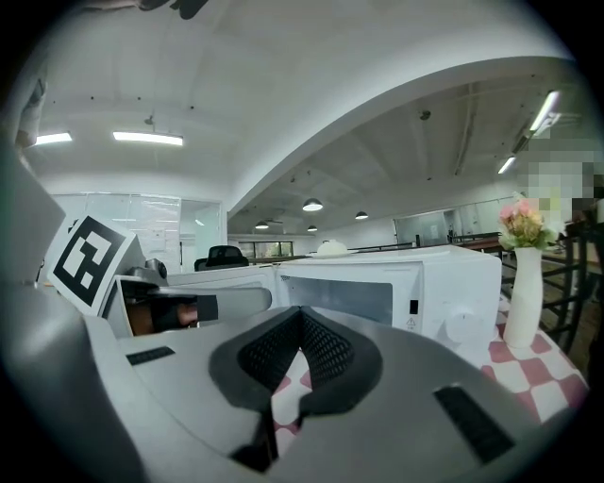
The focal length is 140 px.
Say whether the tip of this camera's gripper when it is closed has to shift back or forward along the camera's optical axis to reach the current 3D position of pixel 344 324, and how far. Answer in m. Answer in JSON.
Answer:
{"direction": "back", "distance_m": 0.030}

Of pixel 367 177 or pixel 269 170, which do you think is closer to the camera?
pixel 269 170

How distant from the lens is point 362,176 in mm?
3774

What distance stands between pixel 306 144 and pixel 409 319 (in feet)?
5.294

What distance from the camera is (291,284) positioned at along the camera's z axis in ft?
1.334

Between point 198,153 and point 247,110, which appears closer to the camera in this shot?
point 247,110

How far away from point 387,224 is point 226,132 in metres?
5.460

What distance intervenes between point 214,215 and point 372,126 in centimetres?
386.8

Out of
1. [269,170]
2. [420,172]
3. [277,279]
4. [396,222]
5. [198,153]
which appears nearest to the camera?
[277,279]

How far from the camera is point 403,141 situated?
2279 millimetres

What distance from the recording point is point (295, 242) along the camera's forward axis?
5.507 m

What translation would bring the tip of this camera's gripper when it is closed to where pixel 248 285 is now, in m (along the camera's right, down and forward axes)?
(-0.126, 0.058, 0.217)

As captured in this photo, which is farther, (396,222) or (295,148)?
(396,222)

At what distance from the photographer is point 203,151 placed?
250.8 cm

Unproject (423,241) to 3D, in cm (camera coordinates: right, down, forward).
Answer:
(405.6, 5.2, 400.7)

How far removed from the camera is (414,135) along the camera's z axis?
2040mm

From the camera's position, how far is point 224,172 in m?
3.061

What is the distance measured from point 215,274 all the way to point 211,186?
3.538m

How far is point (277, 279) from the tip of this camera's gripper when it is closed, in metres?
0.280

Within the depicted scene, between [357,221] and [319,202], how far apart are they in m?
2.592

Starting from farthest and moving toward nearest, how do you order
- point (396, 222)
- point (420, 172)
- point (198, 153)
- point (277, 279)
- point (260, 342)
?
1. point (396, 222)
2. point (420, 172)
3. point (198, 153)
4. point (277, 279)
5. point (260, 342)

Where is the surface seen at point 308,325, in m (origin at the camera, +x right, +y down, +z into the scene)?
(0.003, 0.061, 0.091)

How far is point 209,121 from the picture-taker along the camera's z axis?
185.6 centimetres

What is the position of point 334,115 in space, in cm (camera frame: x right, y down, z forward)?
(27.8, -111.9, 103.1)

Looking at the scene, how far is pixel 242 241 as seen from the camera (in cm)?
513.3

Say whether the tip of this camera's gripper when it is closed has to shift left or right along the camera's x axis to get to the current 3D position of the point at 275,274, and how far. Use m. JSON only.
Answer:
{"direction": "left", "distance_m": 0.070}

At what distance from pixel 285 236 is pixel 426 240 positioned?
507.3 cm
